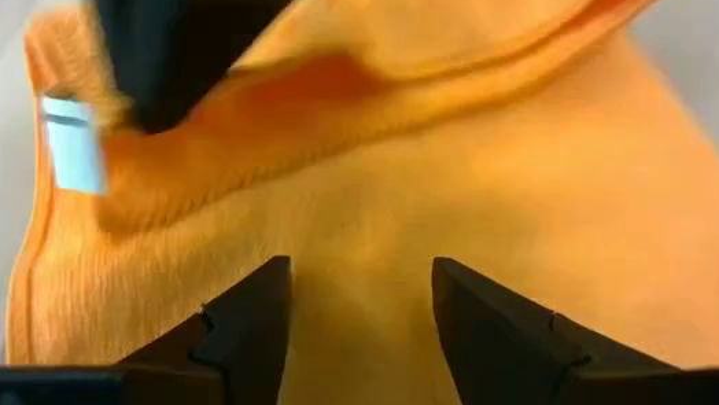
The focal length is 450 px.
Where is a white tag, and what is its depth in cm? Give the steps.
Pixel: (73, 139)
Edge pixels: (64, 99), (84, 191)
Apparent span = √((84 − 64)² + (191 − 99)²) = 94 px
Physical span ≈ 1.9 cm
Depth = focal length × physical span ÷ apparent span = 450 × 1.9 ÷ 94 = 9.1 cm
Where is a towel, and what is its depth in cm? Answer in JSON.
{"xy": [445, 118], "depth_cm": 13.1}
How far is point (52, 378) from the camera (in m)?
0.035
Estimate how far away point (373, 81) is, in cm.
12.9
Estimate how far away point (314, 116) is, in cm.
12.4
